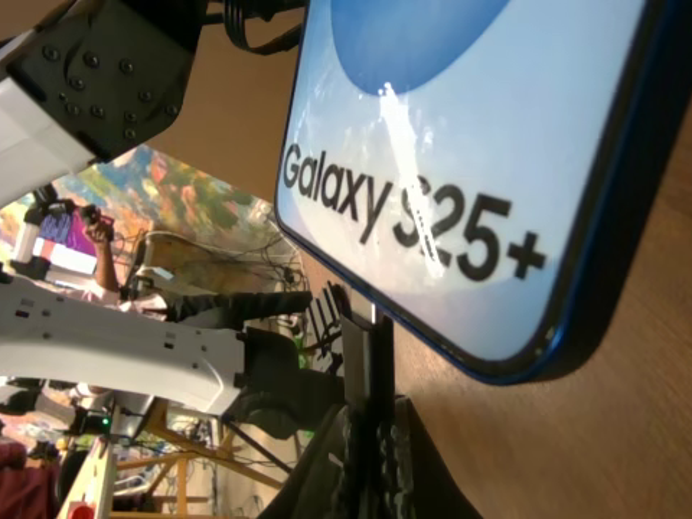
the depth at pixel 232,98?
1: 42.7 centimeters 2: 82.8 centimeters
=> 2
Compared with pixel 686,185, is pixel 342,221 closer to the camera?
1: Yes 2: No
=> 1
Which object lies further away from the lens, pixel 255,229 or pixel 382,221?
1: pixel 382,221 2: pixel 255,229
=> 2
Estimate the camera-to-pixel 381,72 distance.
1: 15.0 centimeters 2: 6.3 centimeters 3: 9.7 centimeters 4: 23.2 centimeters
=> 2
